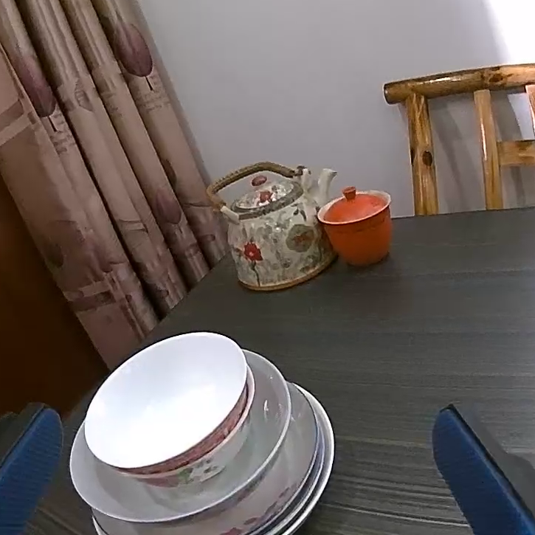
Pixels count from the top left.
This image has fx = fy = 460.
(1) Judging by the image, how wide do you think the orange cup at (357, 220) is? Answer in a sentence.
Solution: The orange cup at (357, 220) is roughly 8.1 centimetres across.
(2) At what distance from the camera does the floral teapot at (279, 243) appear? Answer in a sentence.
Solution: The floral teapot at (279, 243) lies at roughly 53.2 centimetres from the camera.
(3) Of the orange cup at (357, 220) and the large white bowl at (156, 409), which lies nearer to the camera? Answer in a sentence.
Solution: The nearer to the camera, of the orange cup at (357, 220) and the large white bowl at (156, 409), is the large white bowl.
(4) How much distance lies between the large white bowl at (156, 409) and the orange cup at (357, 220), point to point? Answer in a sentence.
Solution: The distance from the large white bowl at (156, 409) to the orange cup at (357, 220) is 31.4 centimetres.
